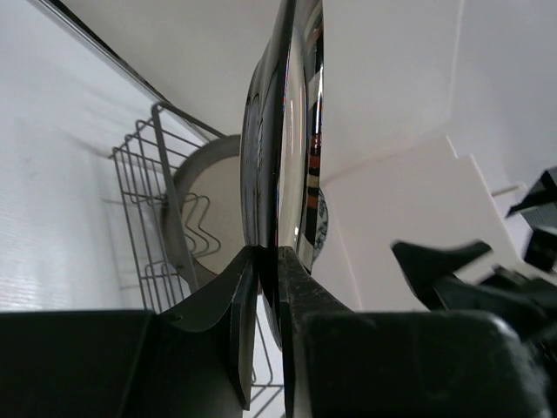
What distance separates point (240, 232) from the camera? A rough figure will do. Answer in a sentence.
The range from the camera to point (240, 232) is 0.50 m.

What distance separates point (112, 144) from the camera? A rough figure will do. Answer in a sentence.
The range from the camera to point (112, 144) is 0.46 m.

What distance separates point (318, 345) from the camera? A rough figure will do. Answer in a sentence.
The range from the camera to point (318, 345) is 0.03 m.

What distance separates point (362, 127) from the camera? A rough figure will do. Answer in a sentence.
The range from the camera to point (362, 127) is 0.87 m.

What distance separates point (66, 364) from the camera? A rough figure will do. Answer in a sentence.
The range from the camera to point (66, 364) is 0.03 m.

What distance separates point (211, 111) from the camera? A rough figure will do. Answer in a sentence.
The range from the camera to point (211, 111) is 0.71 m.

